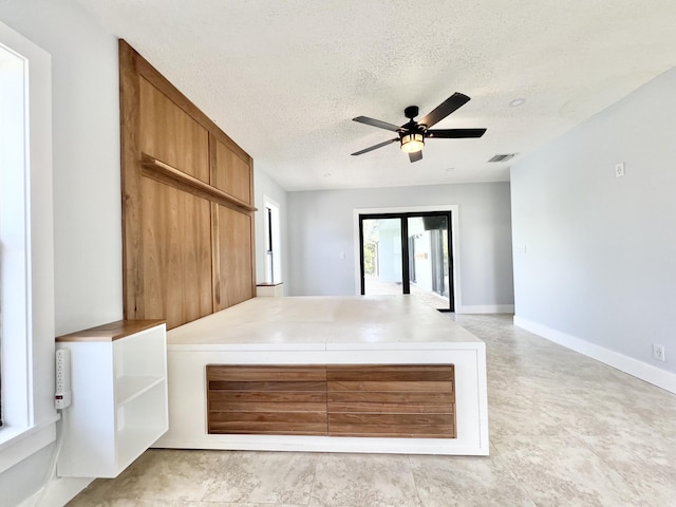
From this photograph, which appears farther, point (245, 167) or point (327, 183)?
point (327, 183)

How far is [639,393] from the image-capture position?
2.30 m

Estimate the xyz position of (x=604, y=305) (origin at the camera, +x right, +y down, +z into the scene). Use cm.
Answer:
(272, 53, 294)

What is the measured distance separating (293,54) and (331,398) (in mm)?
2169

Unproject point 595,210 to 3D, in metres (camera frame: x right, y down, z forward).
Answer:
(2.70, -0.45, 3.02)

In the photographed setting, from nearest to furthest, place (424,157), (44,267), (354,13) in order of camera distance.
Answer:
(44,267), (354,13), (424,157)

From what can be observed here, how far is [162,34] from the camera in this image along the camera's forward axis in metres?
1.71

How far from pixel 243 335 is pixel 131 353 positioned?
0.62 metres

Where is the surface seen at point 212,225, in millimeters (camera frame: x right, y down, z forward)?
(-1235, -276, 2842)

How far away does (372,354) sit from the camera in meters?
1.65

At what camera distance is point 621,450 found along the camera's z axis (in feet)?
5.41

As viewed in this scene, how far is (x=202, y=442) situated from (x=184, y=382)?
0.36m

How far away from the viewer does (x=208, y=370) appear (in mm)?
1700

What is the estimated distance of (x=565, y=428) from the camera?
187 centimetres

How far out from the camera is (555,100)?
2.60 m

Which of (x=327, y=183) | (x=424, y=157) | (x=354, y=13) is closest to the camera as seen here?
(x=354, y=13)

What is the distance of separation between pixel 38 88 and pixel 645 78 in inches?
156

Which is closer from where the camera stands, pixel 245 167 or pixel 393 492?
pixel 393 492

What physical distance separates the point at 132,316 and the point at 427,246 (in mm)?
5279

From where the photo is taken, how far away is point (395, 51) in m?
1.87

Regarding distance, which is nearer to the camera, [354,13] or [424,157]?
[354,13]

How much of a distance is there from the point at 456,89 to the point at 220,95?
192 cm

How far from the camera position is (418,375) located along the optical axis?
5.31ft
